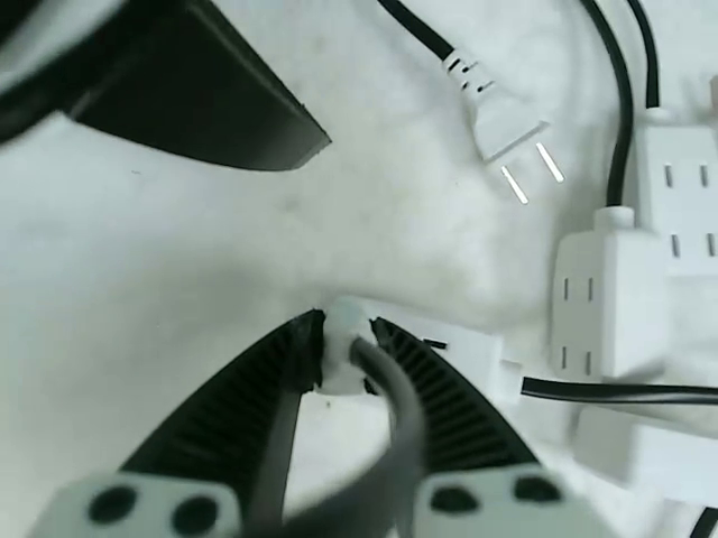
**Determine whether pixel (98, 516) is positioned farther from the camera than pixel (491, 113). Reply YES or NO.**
NO.

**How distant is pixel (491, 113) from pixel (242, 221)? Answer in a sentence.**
I get 9.1 cm.

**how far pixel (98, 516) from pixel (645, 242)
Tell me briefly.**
Approximately 16.4 cm.

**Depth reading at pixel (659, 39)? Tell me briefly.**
19.3 cm, roughly.

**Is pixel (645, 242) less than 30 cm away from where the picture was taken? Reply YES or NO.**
YES.

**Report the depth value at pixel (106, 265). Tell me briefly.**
Roughly 16.3 cm.

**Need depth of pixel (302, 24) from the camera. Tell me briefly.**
Somewhere near 18.2 cm.

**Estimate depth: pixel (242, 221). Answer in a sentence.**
That's 17.0 cm.

